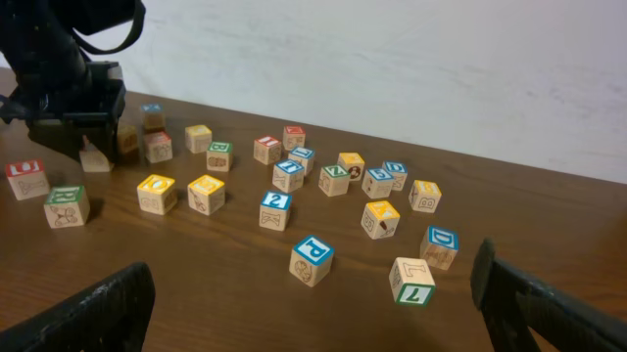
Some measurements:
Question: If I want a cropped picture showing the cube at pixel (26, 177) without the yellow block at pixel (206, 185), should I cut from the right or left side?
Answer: right

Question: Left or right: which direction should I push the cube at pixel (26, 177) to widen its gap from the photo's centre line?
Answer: left

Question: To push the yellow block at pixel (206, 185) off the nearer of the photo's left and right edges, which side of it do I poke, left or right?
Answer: right

